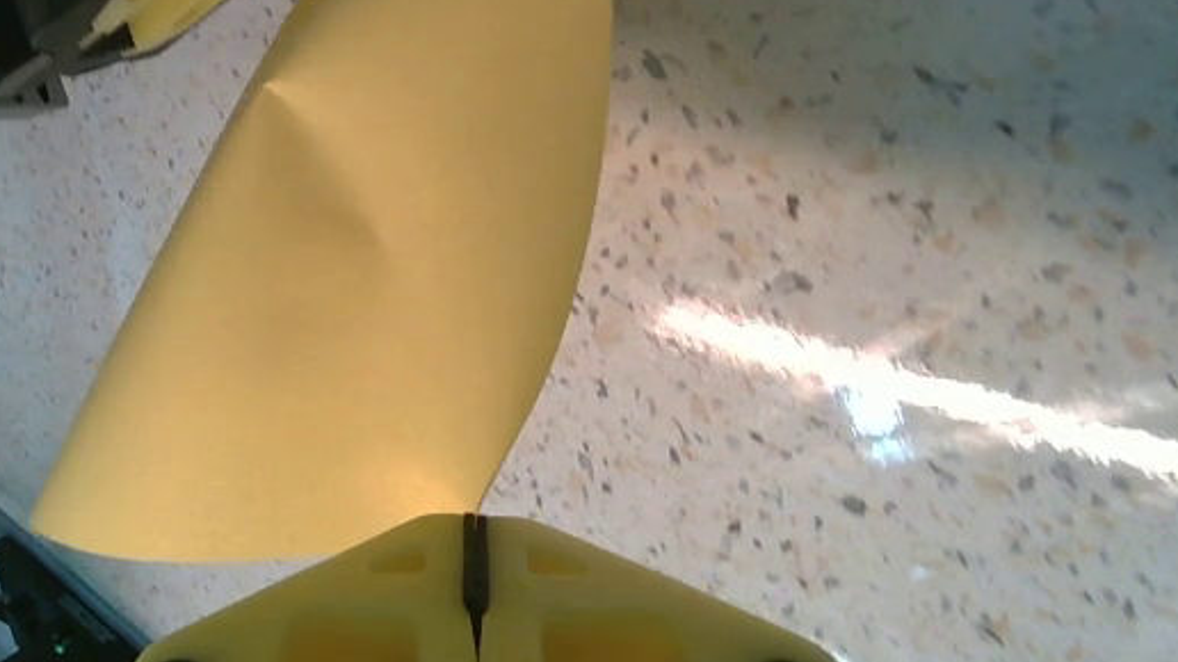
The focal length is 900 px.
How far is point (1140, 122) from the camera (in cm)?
9.9
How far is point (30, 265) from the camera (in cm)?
33.3
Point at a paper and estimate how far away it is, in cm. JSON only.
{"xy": [329, 361], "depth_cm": 10.3}
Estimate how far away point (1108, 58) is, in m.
0.099
